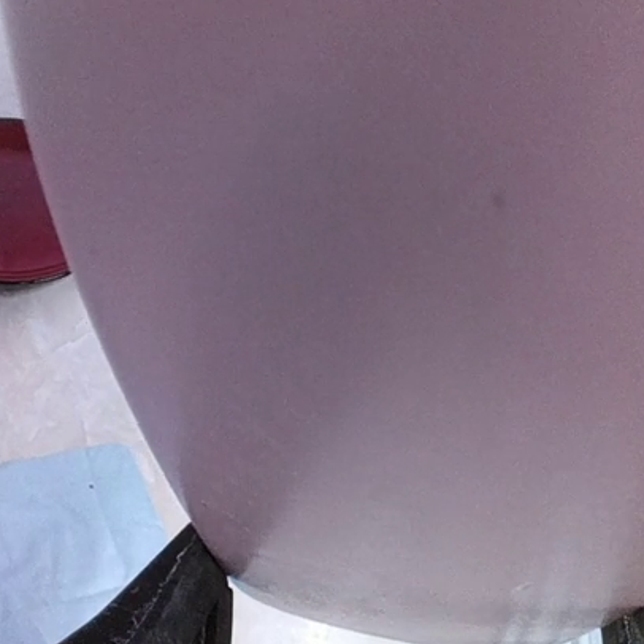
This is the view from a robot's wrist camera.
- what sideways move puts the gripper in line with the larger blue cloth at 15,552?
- 17.4 centimetres left, more or less.
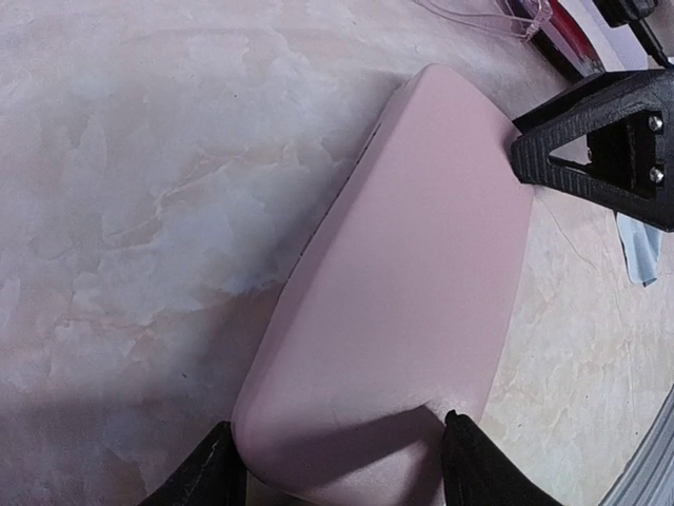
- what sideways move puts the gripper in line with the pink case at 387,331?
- 1.1 centimetres right, more or less.
